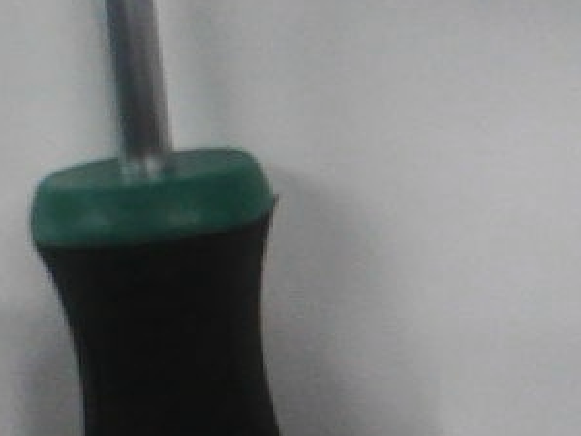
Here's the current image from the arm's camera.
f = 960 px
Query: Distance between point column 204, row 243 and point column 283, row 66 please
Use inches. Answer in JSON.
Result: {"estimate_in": 1.1}
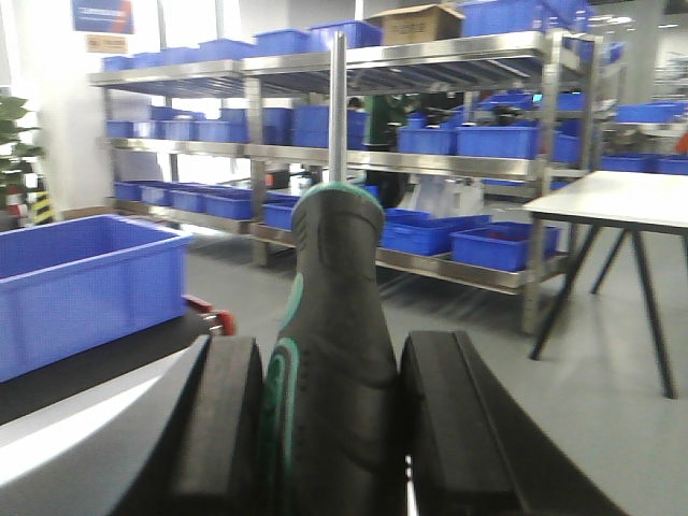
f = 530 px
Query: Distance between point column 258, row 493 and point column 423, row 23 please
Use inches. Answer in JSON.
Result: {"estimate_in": 103.5}
